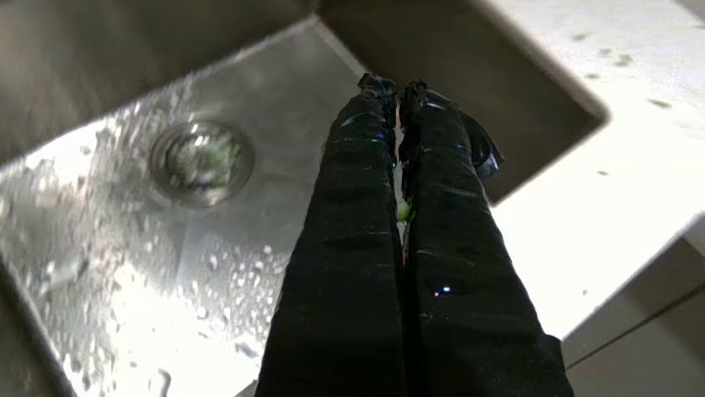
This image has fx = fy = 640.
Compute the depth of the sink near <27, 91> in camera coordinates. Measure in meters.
0.620 meters
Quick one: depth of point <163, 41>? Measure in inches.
27.2 inches
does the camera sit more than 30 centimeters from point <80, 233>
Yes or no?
yes
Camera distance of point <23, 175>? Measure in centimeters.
68.2 centimeters
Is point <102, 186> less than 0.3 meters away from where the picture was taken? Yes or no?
no
